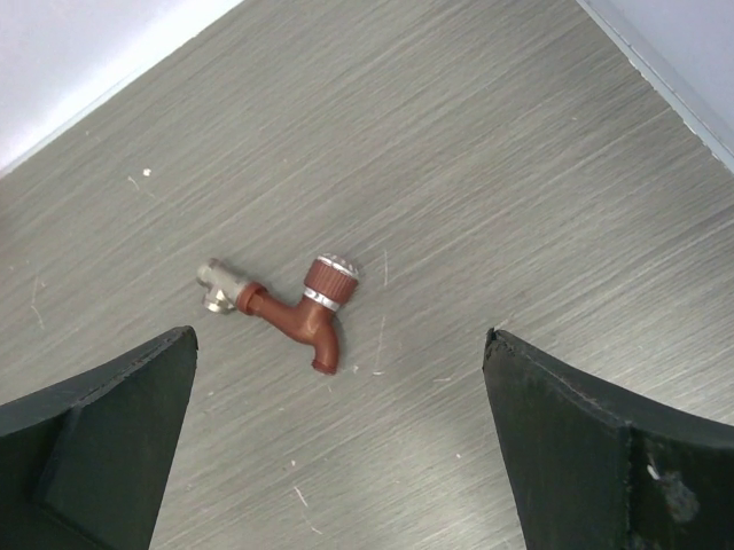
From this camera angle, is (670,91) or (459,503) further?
(670,91)

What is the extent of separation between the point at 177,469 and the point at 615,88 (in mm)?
453

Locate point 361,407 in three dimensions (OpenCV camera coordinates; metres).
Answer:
(-0.004, 0.100, 0.372)

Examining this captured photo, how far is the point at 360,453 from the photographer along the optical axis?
1.196 ft

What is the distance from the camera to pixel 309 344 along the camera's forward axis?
37.2cm

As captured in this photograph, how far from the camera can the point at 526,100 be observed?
1.281 feet

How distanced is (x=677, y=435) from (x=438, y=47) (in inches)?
16.13

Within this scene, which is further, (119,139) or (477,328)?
(119,139)

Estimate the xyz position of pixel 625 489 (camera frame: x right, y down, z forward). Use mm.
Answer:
(39, 32, 75)

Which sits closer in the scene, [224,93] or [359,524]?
[359,524]

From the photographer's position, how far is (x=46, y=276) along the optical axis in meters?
0.47

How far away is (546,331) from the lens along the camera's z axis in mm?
352

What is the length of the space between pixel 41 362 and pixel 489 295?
16.22 inches

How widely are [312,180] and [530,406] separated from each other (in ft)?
1.11

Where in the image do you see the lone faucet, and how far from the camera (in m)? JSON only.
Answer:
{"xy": [282, 311], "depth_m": 0.377}

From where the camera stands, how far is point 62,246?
47.5cm

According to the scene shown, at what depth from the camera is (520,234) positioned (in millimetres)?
370

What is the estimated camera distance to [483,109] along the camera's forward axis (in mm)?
398
